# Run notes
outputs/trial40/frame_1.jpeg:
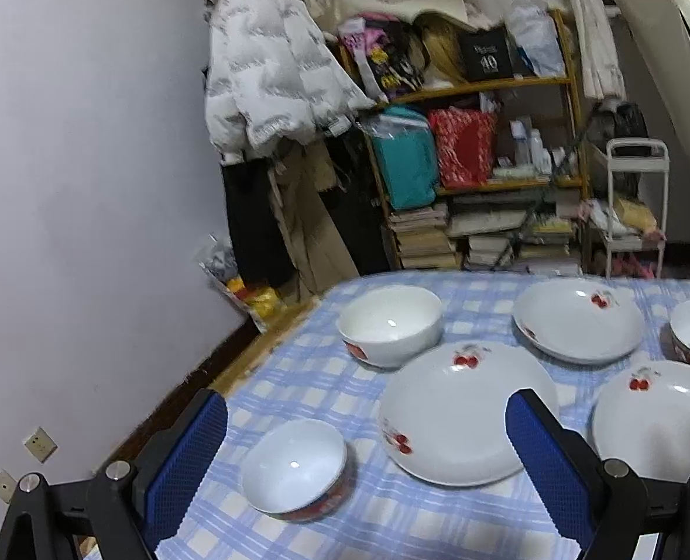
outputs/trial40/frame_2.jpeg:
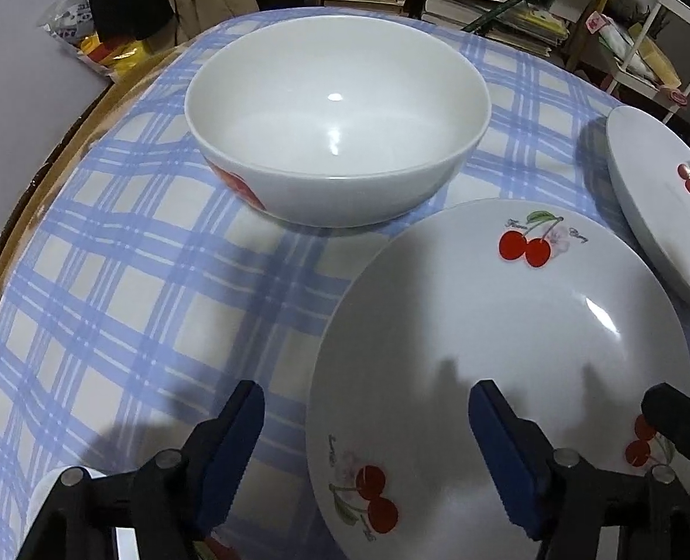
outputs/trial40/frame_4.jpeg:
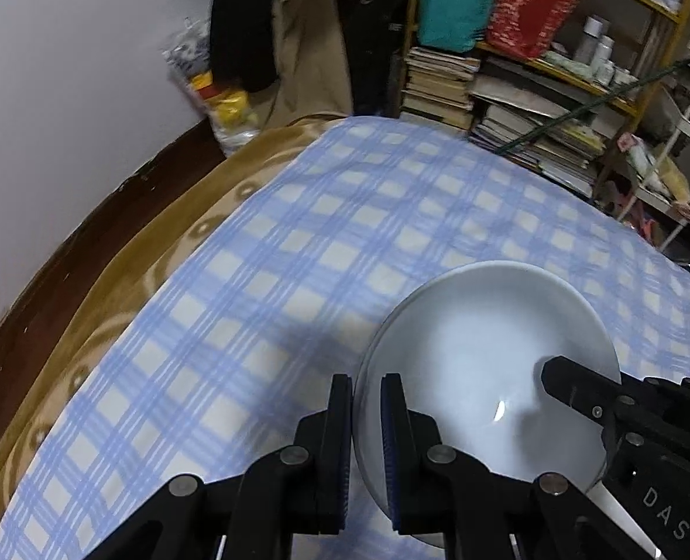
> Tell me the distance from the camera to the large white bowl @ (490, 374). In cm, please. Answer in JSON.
{"value_cm": 15.1}
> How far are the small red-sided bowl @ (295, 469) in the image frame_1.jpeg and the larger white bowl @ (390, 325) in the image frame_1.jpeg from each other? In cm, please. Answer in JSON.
{"value_cm": 24.1}
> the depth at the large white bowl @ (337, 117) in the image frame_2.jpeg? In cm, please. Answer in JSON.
{"value_cm": 19.4}
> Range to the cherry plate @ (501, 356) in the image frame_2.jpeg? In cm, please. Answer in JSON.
{"value_cm": 15.0}
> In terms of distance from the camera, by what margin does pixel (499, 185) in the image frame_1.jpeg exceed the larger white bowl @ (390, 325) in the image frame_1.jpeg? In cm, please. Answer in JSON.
{"value_cm": 52.0}
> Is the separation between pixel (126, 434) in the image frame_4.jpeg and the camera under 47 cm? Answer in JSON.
{"value": true}
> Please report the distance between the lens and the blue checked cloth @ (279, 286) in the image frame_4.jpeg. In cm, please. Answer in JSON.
{"value_cm": 32.1}
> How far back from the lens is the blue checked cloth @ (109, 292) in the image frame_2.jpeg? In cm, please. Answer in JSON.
{"value_cm": 16.5}
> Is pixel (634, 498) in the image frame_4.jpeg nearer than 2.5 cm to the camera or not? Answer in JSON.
{"value": false}
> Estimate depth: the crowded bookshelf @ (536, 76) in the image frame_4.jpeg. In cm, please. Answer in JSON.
{"value_cm": 77.0}
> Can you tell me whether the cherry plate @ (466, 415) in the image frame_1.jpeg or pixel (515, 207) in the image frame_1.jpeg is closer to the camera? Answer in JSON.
{"value": "cherry plate @ (466, 415) in the image frame_1.jpeg"}
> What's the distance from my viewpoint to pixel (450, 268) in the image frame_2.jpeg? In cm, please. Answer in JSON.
{"value_cm": 15.2}
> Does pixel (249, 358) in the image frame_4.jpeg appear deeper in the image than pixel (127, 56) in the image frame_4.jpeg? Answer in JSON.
{"value": false}
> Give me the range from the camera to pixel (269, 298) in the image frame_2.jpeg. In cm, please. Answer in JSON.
{"value_cm": 15.9}
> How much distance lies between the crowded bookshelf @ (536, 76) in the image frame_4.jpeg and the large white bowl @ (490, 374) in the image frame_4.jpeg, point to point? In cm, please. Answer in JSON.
{"value_cm": 97.5}
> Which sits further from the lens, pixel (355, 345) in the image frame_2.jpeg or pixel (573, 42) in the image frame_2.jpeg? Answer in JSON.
{"value": "pixel (573, 42) in the image frame_2.jpeg"}
